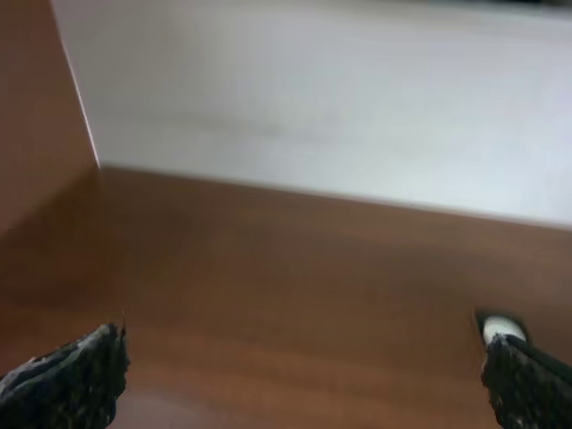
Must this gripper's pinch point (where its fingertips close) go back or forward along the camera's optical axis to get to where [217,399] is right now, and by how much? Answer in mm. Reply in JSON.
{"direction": "forward", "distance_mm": 343}

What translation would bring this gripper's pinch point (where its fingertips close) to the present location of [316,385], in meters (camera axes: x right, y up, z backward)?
(0.031, -0.169, -0.362)

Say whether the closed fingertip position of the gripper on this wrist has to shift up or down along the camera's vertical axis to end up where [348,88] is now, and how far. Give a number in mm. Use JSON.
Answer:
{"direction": "up", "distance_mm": 270}

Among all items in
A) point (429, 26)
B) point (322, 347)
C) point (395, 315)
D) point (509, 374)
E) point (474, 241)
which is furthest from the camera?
point (474, 241)

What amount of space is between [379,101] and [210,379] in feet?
1.812

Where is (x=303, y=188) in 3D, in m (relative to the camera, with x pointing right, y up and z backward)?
(0.039, 0.056, -0.848)

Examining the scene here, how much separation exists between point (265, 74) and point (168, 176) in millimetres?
311

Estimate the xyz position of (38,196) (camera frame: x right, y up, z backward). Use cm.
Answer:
(-45.3, 3.4, -74.1)

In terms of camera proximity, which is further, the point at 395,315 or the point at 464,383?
the point at 395,315

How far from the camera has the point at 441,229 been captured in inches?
29.51

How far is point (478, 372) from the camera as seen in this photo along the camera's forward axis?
0.477 metres

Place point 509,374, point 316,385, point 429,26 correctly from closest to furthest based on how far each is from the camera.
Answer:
point 509,374, point 316,385, point 429,26

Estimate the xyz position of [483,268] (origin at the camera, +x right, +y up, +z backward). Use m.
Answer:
(0.347, -0.095, -0.654)

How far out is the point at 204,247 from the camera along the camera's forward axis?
2.187 feet

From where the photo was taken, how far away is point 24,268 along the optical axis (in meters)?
0.605

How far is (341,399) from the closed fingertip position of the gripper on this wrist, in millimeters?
397

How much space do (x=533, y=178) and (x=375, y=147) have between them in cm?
32.3

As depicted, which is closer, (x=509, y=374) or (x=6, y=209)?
(x=509, y=374)

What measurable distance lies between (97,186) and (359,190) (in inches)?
21.39

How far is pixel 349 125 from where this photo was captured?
757 mm

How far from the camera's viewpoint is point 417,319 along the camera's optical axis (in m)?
0.550

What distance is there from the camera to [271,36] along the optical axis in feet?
2.285

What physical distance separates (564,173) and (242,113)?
65.2 cm

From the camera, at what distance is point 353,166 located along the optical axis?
0.800m

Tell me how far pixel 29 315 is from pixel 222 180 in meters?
0.444

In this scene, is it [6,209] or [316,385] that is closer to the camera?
[316,385]

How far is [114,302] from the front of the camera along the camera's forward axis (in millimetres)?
555
